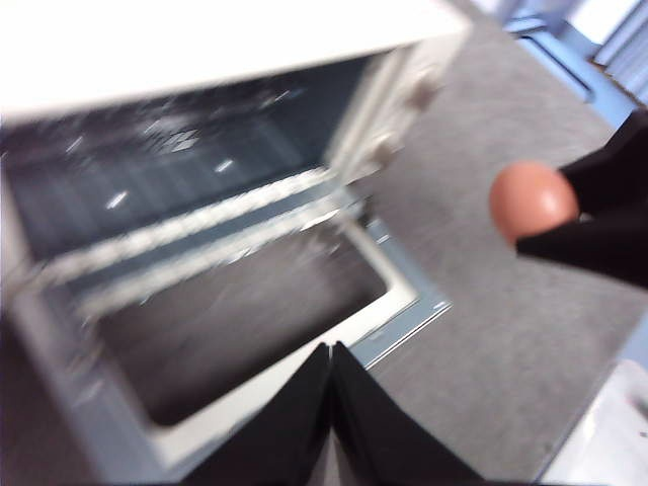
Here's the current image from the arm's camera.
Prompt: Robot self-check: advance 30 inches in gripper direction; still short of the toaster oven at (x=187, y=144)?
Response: No

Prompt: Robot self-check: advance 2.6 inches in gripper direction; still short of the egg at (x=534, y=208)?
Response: Yes

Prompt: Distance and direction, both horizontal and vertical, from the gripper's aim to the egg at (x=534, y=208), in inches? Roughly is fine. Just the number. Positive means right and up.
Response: [4, 0]

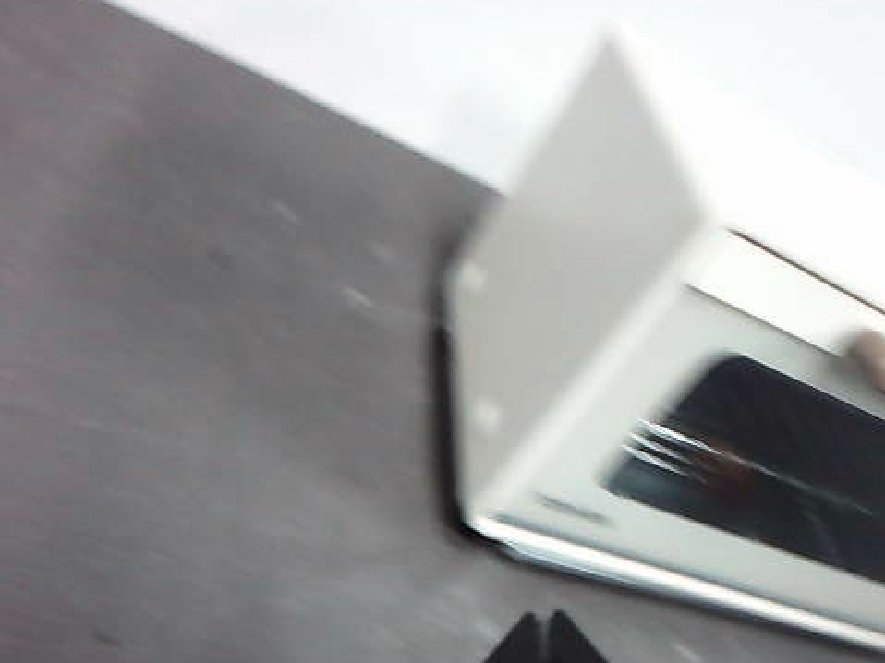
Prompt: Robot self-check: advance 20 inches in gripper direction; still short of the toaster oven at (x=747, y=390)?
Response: No

